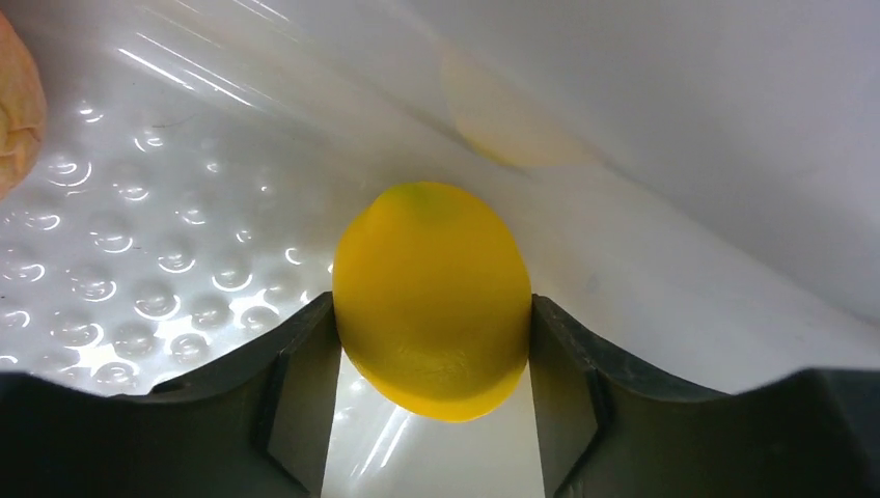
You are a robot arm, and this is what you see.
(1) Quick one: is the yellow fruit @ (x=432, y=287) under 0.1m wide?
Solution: yes
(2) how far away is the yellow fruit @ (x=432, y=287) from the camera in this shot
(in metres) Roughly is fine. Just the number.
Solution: 0.12
